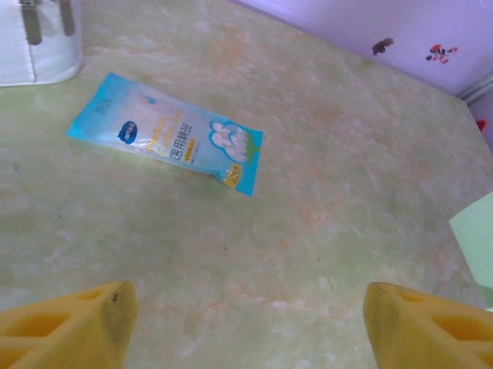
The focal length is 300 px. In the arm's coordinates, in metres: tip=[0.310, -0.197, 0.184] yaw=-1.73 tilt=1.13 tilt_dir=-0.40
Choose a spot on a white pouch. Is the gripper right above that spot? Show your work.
White pouch: pixel (40, 30)
Spot straight below the gripper: (149, 331)
Offset right in the image: about -0.132 m
Offset up in the image: about 0.195 m
Image right, in the arm's axes = (cos(yaw), sin(yaw)) = (cos(-1.73), sin(-1.73)) = (-0.159, -0.987)
Image up, in the arm's axes = (-sin(yaw), cos(yaw)) = (0.987, -0.159)
Move = offset right * image right + offset up * image up = -0.132 * (-0.159, -0.987) + 0.195 * (0.987, -0.159) = (0.213, 0.099) m
New position = tip + move = (0.310, -0.197) + (0.213, 0.099) = (0.523, -0.098) m
Distance to move = sqrt(0.213^2 + 0.099^2) = 0.235 m
Lined up (within 0.02 m)? 0.235 >= 0.02, so no
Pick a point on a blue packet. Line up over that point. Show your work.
Blue packet: pixel (129, 115)
Spot straight below the gripper: (149, 331)
Offset right in the image: about -0.057 m
Offset up in the image: about 0.183 m
Image right, in the arm's axes = (cos(yaw), sin(yaw)) = (cos(-1.73), sin(-1.73)) = (-0.159, -0.987)
Image up, in the arm's axes = (-sin(yaw), cos(yaw)) = (0.987, -0.159)
Move = offset right * image right + offset up * image up = -0.057 * (-0.159, -0.987) + 0.183 * (0.987, -0.159) = (0.190, 0.027) m
New position = tip + move = (0.310, -0.197) + (0.190, 0.027) = (0.500, -0.170) m
Distance to move = sqrt(0.190^2 + 0.027^2) = 0.192 m
Lined up before the move (within 0.02 m)? 0.192 >= 0.02, so no
